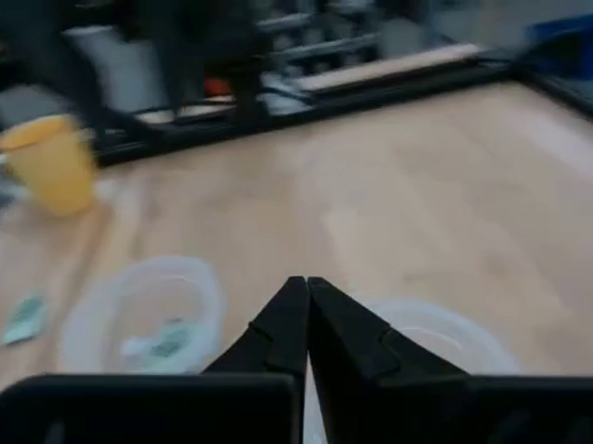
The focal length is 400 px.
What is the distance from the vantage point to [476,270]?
0.31 m

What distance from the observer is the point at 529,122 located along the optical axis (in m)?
0.47

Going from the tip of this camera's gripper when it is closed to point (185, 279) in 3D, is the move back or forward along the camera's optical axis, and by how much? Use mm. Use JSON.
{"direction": "forward", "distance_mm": 186}

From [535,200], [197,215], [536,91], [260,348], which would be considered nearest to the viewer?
[260,348]

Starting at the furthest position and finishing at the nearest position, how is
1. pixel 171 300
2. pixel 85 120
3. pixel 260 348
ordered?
pixel 171 300, pixel 85 120, pixel 260 348

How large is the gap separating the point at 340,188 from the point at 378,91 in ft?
0.69

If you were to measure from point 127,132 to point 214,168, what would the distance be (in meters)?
0.14

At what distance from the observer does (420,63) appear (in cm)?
62.7

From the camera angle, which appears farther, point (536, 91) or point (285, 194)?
point (536, 91)

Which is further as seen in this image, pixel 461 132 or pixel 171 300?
pixel 461 132

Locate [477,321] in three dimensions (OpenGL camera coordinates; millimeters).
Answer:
(120, -67, -276)

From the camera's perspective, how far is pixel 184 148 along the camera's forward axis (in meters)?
0.56

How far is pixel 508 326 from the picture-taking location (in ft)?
0.89

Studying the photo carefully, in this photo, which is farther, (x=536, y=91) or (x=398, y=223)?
(x=536, y=91)

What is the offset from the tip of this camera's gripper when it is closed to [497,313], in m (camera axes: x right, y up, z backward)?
(0.133, -0.043, -0.169)

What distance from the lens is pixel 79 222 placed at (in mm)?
457

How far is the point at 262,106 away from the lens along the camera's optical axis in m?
0.55

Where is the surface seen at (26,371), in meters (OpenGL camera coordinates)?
(-0.213, -0.118, -0.295)

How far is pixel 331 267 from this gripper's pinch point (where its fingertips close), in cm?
22.9

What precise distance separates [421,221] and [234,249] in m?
0.17

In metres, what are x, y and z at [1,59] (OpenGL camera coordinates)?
(-0.133, 0.073, -0.168)

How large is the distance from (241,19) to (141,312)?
363 mm

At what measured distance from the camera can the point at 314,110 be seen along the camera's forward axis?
0.55 m

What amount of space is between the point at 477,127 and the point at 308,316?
1.515 ft

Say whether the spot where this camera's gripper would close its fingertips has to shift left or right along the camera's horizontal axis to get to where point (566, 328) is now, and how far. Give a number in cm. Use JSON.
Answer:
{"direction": "right", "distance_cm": 16.7}

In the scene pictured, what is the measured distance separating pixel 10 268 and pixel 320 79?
1.683 feet

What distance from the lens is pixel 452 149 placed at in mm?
447
